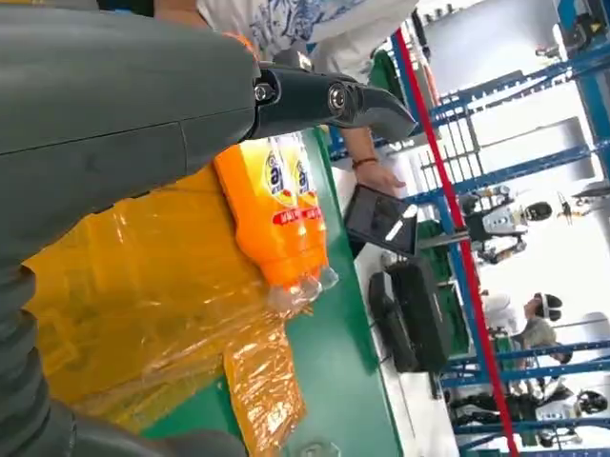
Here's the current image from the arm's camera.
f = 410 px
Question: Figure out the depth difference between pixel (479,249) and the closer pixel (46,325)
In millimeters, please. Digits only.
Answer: 3225

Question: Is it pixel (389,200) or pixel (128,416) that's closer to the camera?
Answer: pixel (128,416)

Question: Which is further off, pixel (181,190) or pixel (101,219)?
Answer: pixel (181,190)

